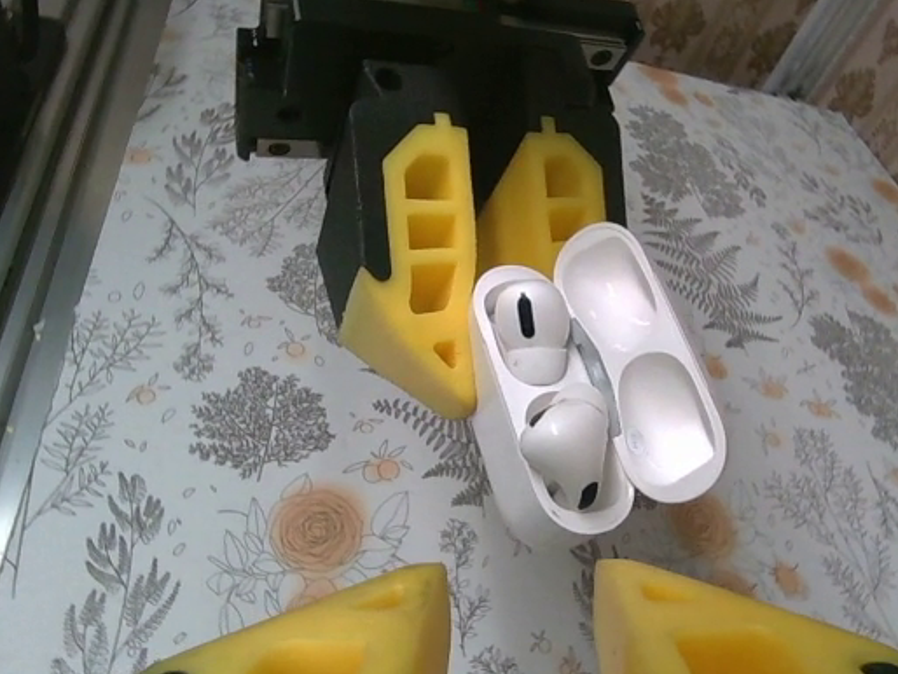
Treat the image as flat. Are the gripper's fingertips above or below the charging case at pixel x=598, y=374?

below

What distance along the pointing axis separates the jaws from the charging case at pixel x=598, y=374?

approx. 2.2 in

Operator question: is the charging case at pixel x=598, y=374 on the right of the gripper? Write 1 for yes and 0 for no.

1

